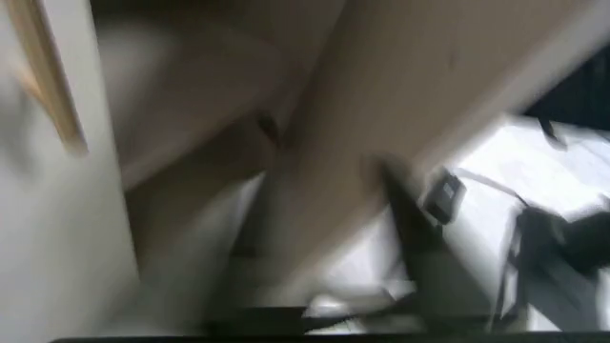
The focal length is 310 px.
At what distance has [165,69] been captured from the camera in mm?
421

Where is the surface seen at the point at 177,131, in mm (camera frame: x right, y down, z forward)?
(-152, -53, 377)

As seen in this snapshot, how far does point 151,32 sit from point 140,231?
33.1 centimetres

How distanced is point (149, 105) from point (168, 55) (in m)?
0.102

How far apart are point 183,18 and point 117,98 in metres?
0.213

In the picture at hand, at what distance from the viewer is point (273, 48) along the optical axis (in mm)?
574

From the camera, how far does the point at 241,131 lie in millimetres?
755

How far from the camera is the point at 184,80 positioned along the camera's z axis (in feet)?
1.399

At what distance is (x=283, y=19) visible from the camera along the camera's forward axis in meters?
0.536

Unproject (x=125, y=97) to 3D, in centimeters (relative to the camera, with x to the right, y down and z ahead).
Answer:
(-21.1, -9.3, 36.8)

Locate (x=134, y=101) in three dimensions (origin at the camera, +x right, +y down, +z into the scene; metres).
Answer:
(-0.201, -0.089, 0.371)

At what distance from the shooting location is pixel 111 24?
42.2 centimetres

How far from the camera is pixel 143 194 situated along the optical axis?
1.898 feet

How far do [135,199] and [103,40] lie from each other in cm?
28.1

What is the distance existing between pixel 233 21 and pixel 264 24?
0.182 ft

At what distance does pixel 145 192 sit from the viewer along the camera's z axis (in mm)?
583

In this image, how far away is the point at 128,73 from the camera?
1.273 feet
